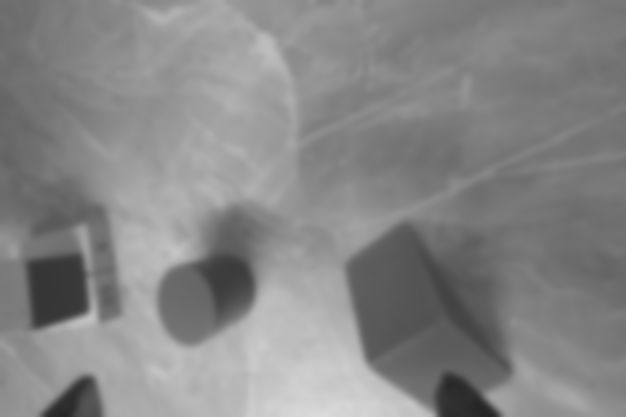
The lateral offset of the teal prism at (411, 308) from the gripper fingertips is 4.6 centimetres right.
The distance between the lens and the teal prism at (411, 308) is 12.2 centimetres.
